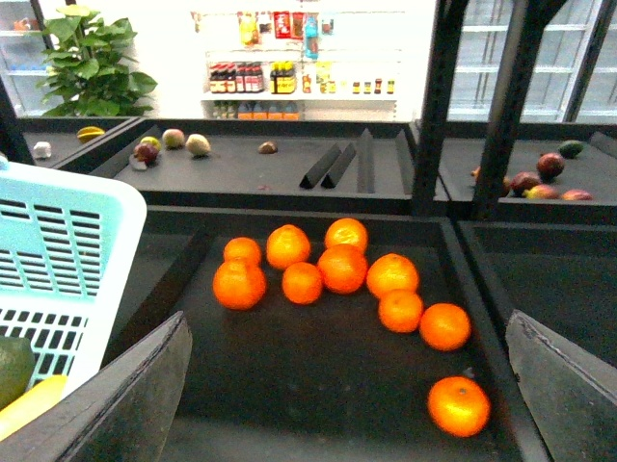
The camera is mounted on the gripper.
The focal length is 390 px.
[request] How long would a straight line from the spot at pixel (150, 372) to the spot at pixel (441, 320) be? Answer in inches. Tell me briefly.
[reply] Estimated: 23.7 inches.
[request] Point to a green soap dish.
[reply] I can't answer that: there isn't a green soap dish in the photo.
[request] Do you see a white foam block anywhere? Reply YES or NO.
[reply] NO
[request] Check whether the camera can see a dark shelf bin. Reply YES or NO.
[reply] YES
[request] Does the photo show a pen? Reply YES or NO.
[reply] NO
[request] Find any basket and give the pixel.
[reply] (58, 242)
